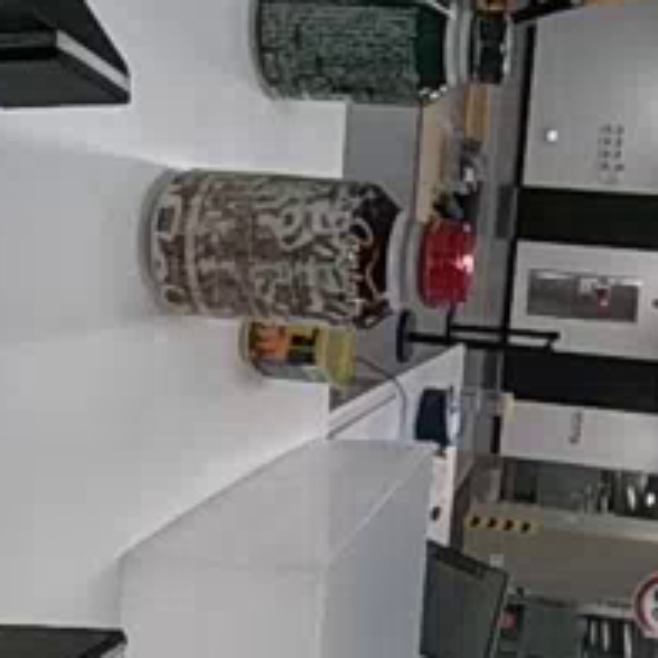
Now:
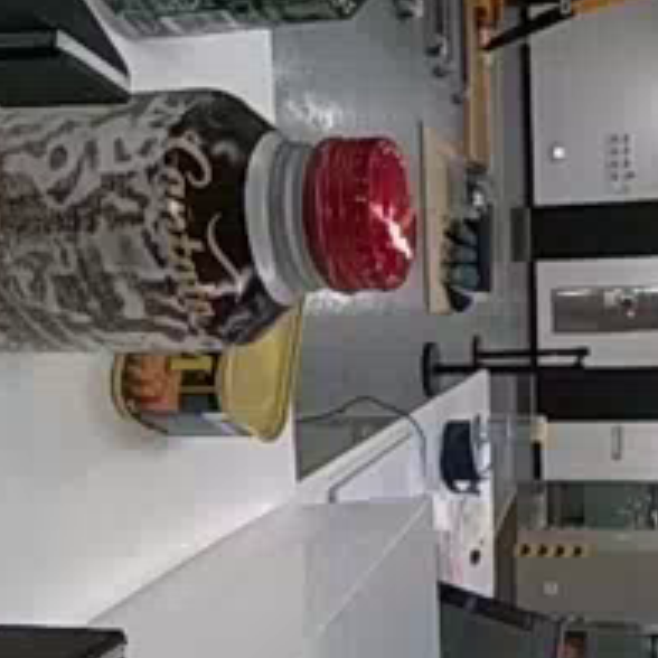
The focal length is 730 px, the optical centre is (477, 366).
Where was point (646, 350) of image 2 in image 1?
[614, 341]
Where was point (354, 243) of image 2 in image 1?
[443, 283]
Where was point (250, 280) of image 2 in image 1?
[383, 298]
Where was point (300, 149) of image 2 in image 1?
[419, 225]
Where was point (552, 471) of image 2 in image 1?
[509, 448]
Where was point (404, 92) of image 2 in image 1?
hidden
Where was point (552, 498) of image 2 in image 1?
[506, 474]
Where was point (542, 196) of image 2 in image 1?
[531, 177]
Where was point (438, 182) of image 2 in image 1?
[432, 155]
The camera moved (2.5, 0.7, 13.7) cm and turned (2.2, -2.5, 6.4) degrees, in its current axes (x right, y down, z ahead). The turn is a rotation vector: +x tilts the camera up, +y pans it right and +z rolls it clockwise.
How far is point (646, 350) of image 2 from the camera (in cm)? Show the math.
In image 1: (614, 341)
Lens distortion: small
Corrected for the turn = (614, 341) rotated by (-2.2, 2.5, -6.4) degrees = (645, 352)
Shift in y = 352 - 350 = 2 px, too small to triangulate
Depth: about 1040.2 cm
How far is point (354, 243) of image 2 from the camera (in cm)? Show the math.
In image 1: (443, 283)
Lens distortion: small
Corrected for the turn = (443, 283) rotated by (-2.2, 2.5, -6.4) degrees = (467, 314)
Shift in x = 467 - 354 = 113 px
Pixels from centre = 467 - 477 = -10 px
Depth = (focal length * move right - pixels from centre * move ahead) / shift = (730 * 2.5 - (-10) * 13.7) / 113 = (1825 - (-137)) / 113 = 1962 / 113 = 17.4 cm
